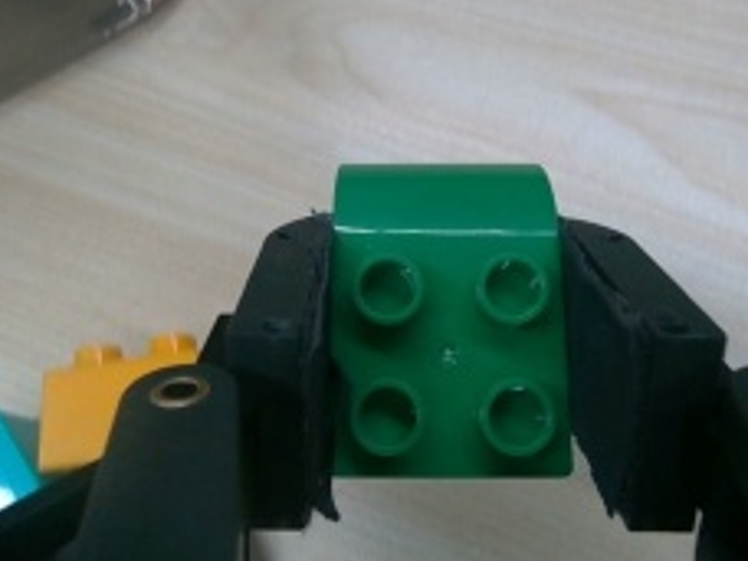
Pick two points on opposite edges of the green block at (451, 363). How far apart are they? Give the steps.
Actual size ≈ 4.5 cm
Edge pixels: (451, 168), (451, 474)
Size in pixels = 474 − 168 = 306 px
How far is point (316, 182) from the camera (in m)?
0.183
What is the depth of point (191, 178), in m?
0.188
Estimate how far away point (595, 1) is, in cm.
19.6
